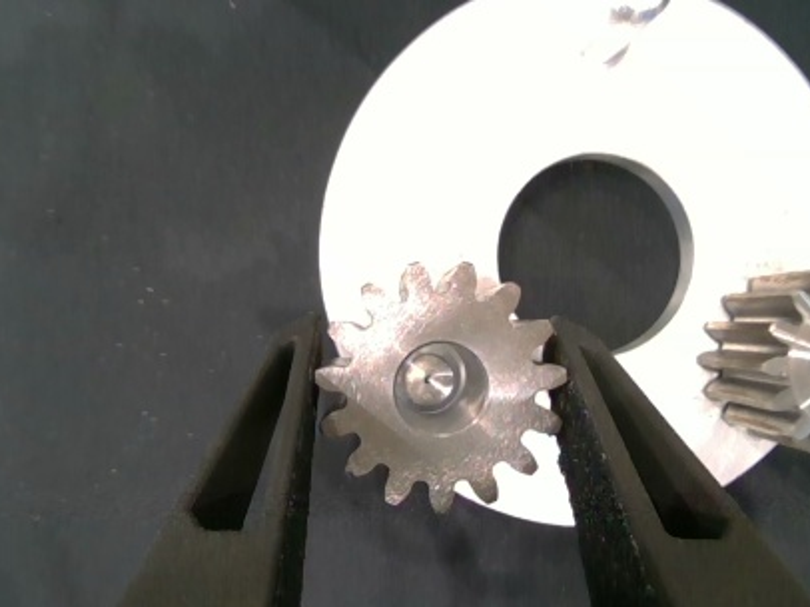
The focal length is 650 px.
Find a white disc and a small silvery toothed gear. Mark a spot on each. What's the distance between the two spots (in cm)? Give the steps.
White disc: pixel (503, 98), depth ≈ 16.1 cm
Small silvery toothed gear: pixel (437, 372), depth ≈ 10.8 cm
Difference across the image ≈ 7.0 cm
Depth difference = 16.1 - 10.8 = 5.3 cm
Distance = √(difference across the image² + depth difference²) = √(7.0² + 5.3²) = 8.8 cm
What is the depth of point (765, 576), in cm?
7.2
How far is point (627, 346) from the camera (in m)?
0.17
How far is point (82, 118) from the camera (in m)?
0.16
